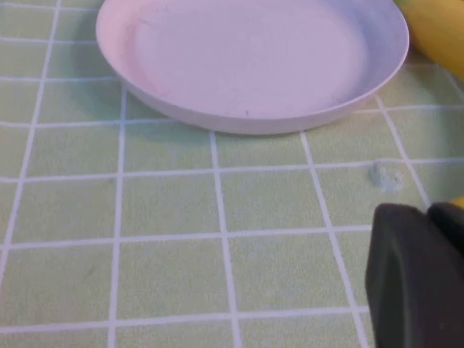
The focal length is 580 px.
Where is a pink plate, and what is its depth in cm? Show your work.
Pixel: (252, 40)
Edges: (97, 42), (408, 42)
Size in the image = 408 − 97 = 311 px
True size ≈ 18.1 cm
Depth = focal length × true size ÷ size in the image = 580 × 18.1 ÷ 311 = 33.8 cm
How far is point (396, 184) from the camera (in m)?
0.281
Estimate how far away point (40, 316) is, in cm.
23.2
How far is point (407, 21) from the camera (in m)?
0.363
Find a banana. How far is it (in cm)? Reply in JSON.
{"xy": [459, 40], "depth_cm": 32.9}
